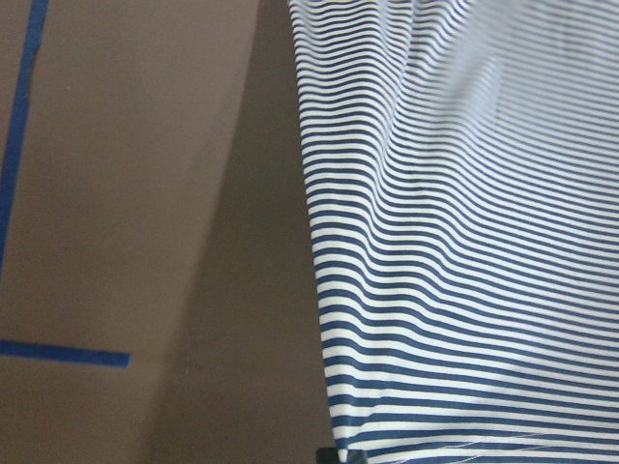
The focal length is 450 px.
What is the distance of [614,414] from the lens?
0.784 feet

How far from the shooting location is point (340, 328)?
18.9cm

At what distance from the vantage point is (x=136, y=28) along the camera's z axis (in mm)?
301

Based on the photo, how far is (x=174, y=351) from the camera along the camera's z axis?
29.9 cm

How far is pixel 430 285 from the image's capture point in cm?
23.6

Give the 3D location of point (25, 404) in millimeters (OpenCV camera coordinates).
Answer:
(-181, 108, 284)

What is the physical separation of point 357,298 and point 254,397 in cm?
14.8

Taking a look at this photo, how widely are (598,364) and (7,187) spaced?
372mm

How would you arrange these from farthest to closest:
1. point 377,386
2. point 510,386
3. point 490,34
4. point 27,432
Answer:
point 490,34
point 27,432
point 510,386
point 377,386

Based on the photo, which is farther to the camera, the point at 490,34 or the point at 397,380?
the point at 490,34

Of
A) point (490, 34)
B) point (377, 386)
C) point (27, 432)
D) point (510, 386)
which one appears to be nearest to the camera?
point (377, 386)

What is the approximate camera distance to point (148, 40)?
302 mm

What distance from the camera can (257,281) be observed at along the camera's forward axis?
310 mm

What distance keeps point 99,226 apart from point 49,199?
35mm

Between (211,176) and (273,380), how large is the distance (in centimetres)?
14.7

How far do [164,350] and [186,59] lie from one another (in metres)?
0.197

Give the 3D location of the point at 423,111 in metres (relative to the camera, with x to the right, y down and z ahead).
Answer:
(0.075, -0.082, 0.299)

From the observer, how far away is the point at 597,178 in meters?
0.316

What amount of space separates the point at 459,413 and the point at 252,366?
0.144 metres

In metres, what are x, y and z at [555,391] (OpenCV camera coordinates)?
(0.132, 0.085, 0.241)

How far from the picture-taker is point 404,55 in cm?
31.0

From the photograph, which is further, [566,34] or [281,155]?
[566,34]

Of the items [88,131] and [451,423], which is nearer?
[451,423]
